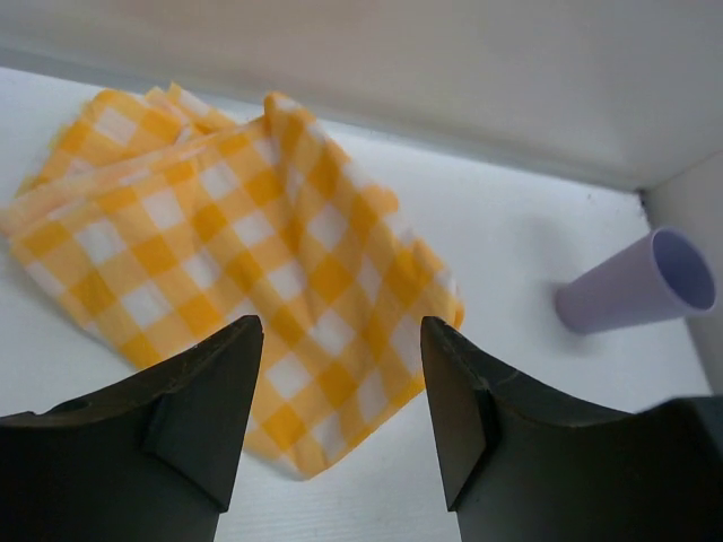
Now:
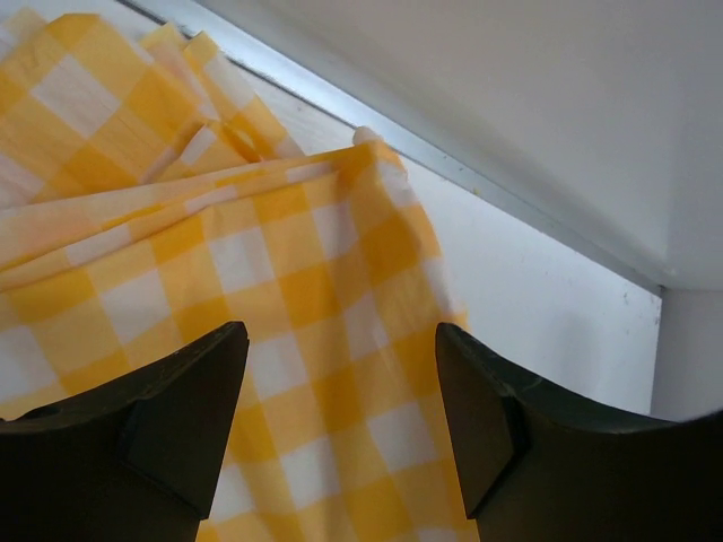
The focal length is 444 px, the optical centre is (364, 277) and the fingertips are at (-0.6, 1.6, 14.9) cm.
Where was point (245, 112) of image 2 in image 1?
[206, 117]
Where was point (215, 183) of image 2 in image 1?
[193, 145]
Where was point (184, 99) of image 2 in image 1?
[171, 119]
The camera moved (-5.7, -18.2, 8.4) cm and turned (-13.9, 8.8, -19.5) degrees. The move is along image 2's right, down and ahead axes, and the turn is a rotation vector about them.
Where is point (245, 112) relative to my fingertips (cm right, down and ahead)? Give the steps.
In image 1: (206, 117)
Lens distortion: small
With the camera's turn undone = (206, 117) rotated by (13.9, -8.8, 19.5) degrees = (193, -104)
Parallax in y = -104 - 112 = -216 px
Pixels from centre = -104 - 277 = -381 px
Depth = (focal length * move down - pixels from centre * move ahead) / parallax = (444 * (-18.2) - (-381) * 8.4) / (-216) = (-8080.8 - (-3200.4)) / (-216) = -4880.4 / (-216) = 22.6 cm
Right of the camera = (x - centre x) * depth / focal length = (245 - 364) * 22.6 / 444 = -6.1 cm
Down from the camera = (y - centre y) * depth / focal length = (112 - 277) * 22.6 / 444 = -8.4 cm
From the fingertips = (right, down, depth) - fingertips = (-6.1, -8.4, 22.6) - (-0.6, 1.6, 14.9) = (-5.5, -10.0, 7.7) cm
Is that point where the fingertips would close? no
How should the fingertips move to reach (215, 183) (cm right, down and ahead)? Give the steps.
In image 1: (193, 145)
Lens distortion: small
With the camera's turn undone = (193, 145) rotated by (13.9, -8.8, 19.5) degrees = (168, -74)
Parallax in y = -74 - 183 = -257 px
Pixels from centre = -74 - 277 = -351 px
Depth = (focal length * move down - pixels from centre * move ahead) / parallax = (444 * (-18.2) - (-351) * 8.4) / (-257) = (-8080.8 - (-2948.4)) / (-257) = -5132.4 / (-257) = 20.0 cm
Right of the camera = (x - centre x) * depth / focal length = (215 - 364) * 20.0 / 444 = -6.7 cm
Down from the camera = (y - centre y) * depth / focal length = (183 - 277) * 20.0 / 444 = -4.2 cm
From the fingertips = (right, down, depth) - fingertips = (-6.7, -4.2, 20.0) - (-0.6, 1.6, 14.9) = (-6.1, -5.8, 5.1) cm
Is that point where the fingertips would close? no
